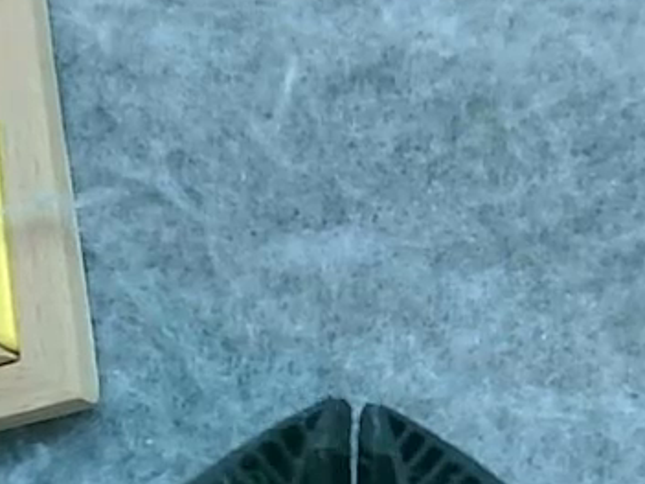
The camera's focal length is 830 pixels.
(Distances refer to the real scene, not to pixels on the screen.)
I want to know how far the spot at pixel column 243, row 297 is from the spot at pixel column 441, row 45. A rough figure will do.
Close to 6 cm.

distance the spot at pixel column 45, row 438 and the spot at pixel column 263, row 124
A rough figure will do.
Close to 7 cm.

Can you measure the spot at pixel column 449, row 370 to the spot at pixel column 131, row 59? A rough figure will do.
Roughly 9 cm.

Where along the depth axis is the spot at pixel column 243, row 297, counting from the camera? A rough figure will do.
Approximately 16 cm.

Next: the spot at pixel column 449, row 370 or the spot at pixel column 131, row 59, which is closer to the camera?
The closer one is the spot at pixel column 449, row 370.

